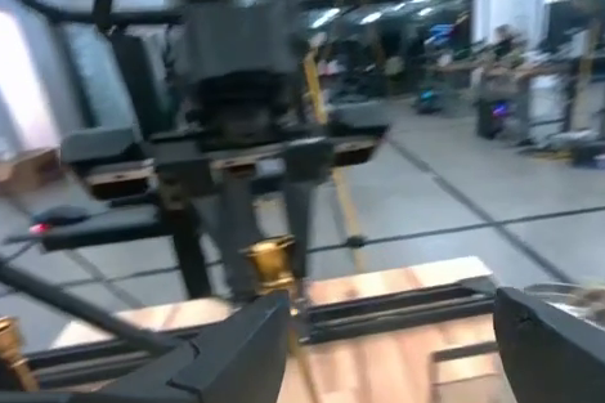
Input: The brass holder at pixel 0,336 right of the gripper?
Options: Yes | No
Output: No
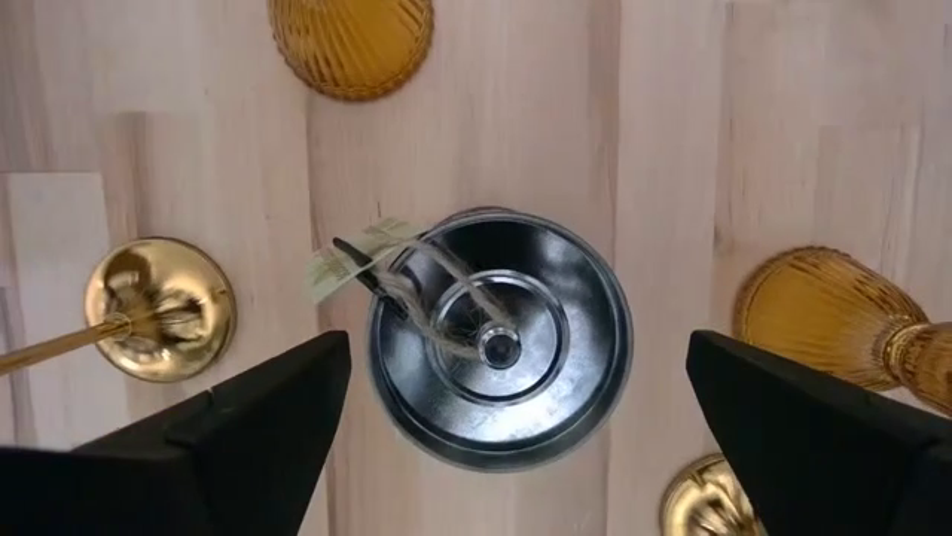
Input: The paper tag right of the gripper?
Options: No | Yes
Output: No
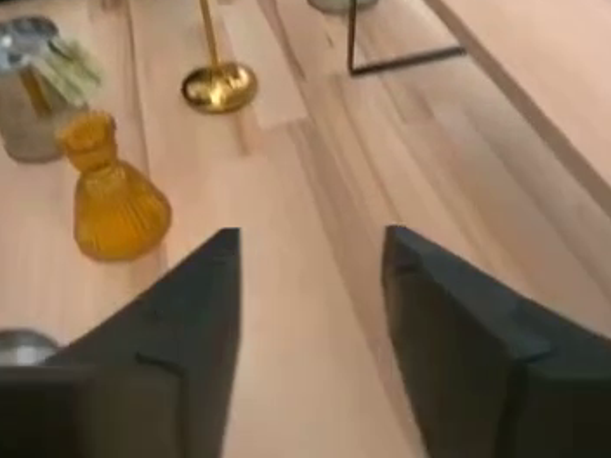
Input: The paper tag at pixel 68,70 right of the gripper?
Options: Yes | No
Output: No
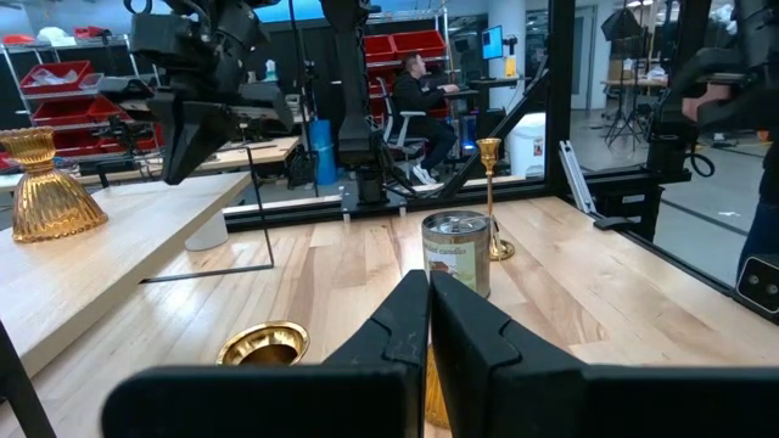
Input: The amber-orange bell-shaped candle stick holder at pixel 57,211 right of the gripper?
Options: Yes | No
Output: No
